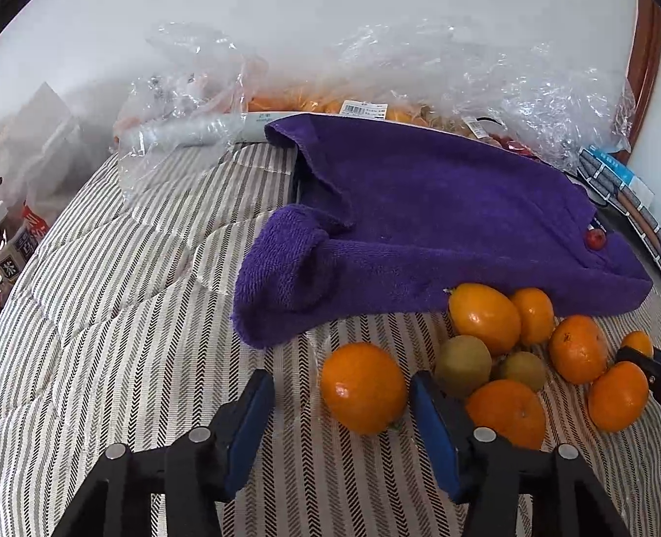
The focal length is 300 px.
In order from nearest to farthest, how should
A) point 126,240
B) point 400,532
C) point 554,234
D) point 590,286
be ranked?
point 400,532, point 590,286, point 126,240, point 554,234

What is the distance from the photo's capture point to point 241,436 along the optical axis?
0.243 feet

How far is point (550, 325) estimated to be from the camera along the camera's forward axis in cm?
13.1

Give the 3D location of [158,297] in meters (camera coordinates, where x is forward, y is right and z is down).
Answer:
(0.148, -0.097, 0.014)

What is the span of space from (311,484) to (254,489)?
22mm

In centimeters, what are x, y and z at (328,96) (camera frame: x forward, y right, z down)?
(35.5, -0.5, -23.1)

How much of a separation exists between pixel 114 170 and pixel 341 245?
29.7 cm

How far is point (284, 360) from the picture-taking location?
5.16 inches

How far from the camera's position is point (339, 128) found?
0.271m

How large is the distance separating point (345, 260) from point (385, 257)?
0.060ft

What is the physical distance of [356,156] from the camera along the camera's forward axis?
270 millimetres

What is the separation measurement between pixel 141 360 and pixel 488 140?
1.434 ft

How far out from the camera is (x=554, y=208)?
268 millimetres

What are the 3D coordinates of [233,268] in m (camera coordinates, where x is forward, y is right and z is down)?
(0.168, -0.056, 0.000)

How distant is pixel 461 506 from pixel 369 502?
0.128 feet

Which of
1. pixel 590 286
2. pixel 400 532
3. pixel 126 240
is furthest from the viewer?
pixel 126 240

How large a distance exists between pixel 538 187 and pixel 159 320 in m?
0.397

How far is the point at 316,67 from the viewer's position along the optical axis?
353mm

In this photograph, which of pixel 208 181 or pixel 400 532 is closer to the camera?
pixel 400 532

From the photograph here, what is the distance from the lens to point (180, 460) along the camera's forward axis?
5.8 cm

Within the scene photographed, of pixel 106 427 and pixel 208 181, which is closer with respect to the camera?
pixel 106 427

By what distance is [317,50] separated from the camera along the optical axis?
1.120 feet
